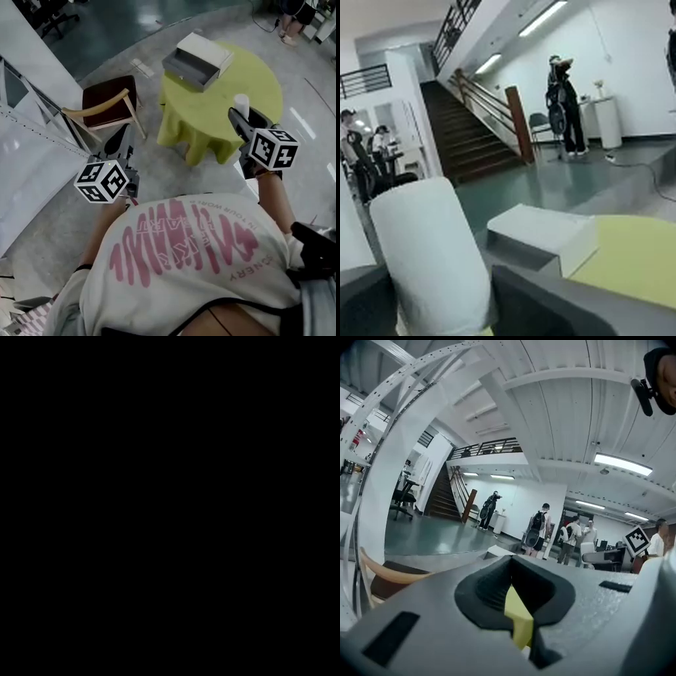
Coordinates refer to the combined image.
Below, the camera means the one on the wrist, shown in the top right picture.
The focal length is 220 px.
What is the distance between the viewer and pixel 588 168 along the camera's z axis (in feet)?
8.778

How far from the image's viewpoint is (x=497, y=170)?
357.0 cm

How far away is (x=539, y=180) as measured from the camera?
265.7 cm

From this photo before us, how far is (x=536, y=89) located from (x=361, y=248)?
4626 mm

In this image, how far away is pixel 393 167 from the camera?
2174 mm

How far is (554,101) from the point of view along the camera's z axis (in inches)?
131.15

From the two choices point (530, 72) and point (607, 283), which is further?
point (530, 72)

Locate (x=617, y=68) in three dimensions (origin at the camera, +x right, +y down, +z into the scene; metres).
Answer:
(1.700, -1.435, 3.146)

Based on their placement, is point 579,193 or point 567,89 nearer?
point 579,193

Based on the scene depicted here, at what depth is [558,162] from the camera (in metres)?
3.267

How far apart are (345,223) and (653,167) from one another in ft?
8.777

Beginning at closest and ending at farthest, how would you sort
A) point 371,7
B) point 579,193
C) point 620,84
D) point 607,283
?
1. point 607,283
2. point 579,193
3. point 620,84
4. point 371,7

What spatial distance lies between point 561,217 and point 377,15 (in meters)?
8.257

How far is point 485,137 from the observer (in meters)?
4.176

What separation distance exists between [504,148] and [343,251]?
10.805 feet

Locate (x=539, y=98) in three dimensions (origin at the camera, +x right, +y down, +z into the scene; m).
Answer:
(0.729, -1.520, 4.841)

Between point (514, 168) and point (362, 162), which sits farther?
point (514, 168)

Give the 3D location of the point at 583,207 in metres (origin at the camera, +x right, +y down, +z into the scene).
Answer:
(0.602, 0.305, 1.781)

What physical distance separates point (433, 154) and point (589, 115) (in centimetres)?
274.3

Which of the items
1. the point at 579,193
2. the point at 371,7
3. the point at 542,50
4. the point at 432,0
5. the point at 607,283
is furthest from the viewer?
the point at 432,0

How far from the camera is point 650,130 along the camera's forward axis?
3092 millimetres

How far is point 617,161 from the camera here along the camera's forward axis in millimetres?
2624

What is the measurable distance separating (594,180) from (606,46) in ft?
7.394
